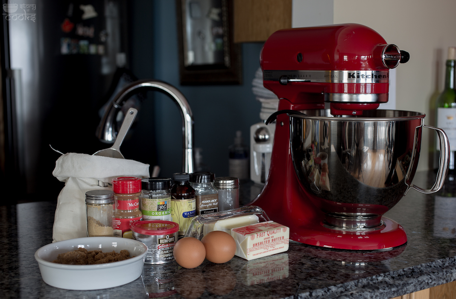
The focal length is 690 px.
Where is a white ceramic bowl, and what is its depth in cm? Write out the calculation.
Position in the image: (91, 271)
Endpoints: (40, 267), (143, 259)
Size in pixels = sqrt((143 - 40)**2 + (267 - 259)**2) = 103 px
True size ~ 14.2 cm
Distance from the camera = focal length * true size / size in pixels = 690 * 14.2 / 103 = 95.1 cm
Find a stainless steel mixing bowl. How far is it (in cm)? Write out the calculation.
Position in the image: (360, 163)
Endpoints: (294, 165), (447, 157)
Size in pixels = sqrt((447 - 294)**2 + (165 - 157)**2) = 153 px
True size ~ 23.9 cm
Distance from the camera = focal length * true size / size in pixels = 690 * 23.9 / 153 = 107.8 cm
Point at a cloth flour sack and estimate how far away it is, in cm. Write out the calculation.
Position in the image: (83, 183)
Endpoints: (52, 241), (112, 158)
Size in pixels = sqrt((112 - 52)**2 + (241 - 158)**2) = 102 px
True size ~ 16.6 cm
Distance from the camera = focal length * true size / size in pixels = 690 * 16.6 / 102 = 112.3 cm
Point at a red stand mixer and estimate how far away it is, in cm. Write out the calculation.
Position in the image: (339, 139)
Endpoints: (324, 27), (355, 248)
Size in pixels = sqrt((355 - 324)**2 + (248 - 27)**2) = 223 px
True size ~ 35.4 cm
Distance from the camera = focal length * true size / size in pixels = 690 * 35.4 / 223 = 109.5 cm
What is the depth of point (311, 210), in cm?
118.7
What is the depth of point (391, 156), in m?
1.064
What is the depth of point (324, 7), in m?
1.490
